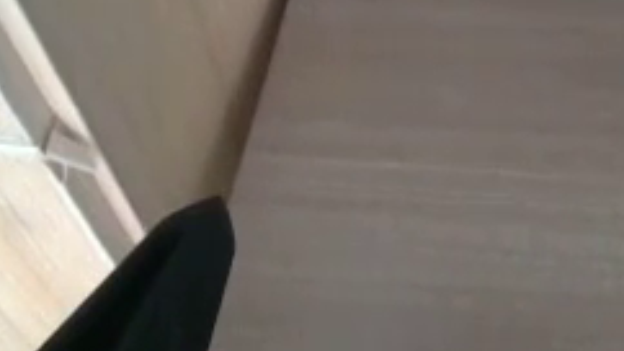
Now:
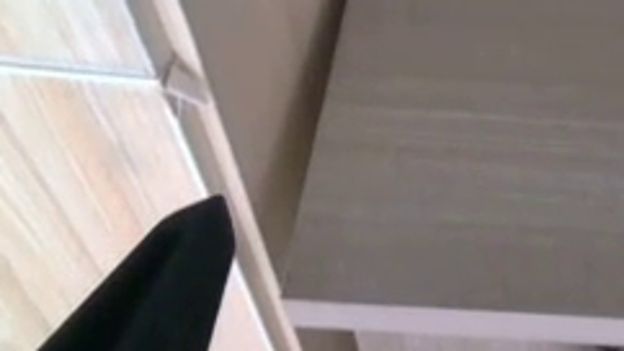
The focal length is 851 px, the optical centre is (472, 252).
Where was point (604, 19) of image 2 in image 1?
[543, 60]
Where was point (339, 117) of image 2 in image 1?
[259, 166]
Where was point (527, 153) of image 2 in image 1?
[453, 206]
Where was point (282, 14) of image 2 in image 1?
[198, 60]
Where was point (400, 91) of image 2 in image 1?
[326, 139]
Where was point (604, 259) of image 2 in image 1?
[527, 323]
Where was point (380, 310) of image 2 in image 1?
out of view
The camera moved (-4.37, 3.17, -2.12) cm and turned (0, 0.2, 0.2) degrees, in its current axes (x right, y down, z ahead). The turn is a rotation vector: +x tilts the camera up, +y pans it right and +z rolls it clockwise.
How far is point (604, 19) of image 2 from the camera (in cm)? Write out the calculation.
Same point in image 1: (543, 60)
Lens distortion: small
Without the rotation = (543, 60) rotated by (0, -0.2, -0.2) degrees = (539, 60)
Parallax in x = 539 - 604 = -65 px
Pixels from centre = 539 - 472 = 67 px
Depth = (focal length * move right - pixels from centre * move ahead) / parallax = (851 * (-4.37) - 67 * (-2.12)) / (-65) = (-3718.87 - (-142.04)) / (-65) = -3576.83 / (-65) = 55.0 cm
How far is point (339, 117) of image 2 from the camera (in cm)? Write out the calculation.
Same point in image 1: (259, 166)
Lens distortion: small
Without the rotation = (259, 166) rotated by (0, -0.2, -0.2) degrees = (256, 167)
Parallax in x = 256 - 339 = -83 px
Pixels from centre = 256 - 472 = -216 px
Depth = (focal length * move right - pixels from centre * move ahead) / parallax = (851 * (-4.37) - (-216) * (-2.12)) / (-83) = (-3718.87 - 457.92) / (-83) = -4176.79 / (-83) = 50.3 cm
